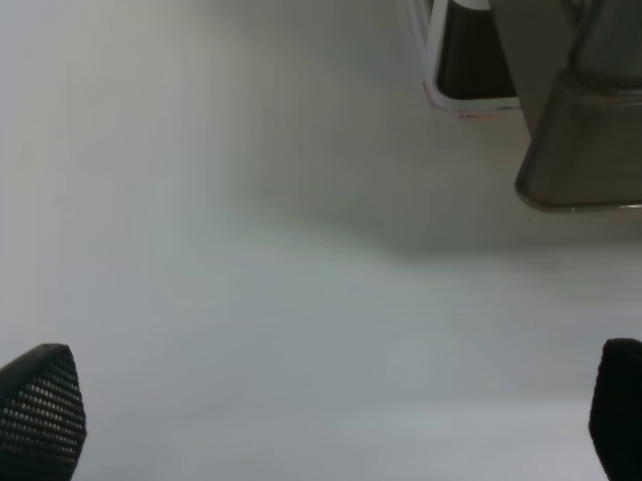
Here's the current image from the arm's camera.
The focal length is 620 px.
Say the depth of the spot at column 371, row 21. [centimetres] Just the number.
33.4
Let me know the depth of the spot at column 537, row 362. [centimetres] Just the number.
23.0
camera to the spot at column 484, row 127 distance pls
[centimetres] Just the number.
29.3
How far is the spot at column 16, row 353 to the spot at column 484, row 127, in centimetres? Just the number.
21.9
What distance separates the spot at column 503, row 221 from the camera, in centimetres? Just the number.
26.4
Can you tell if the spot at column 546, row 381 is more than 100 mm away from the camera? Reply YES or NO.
YES
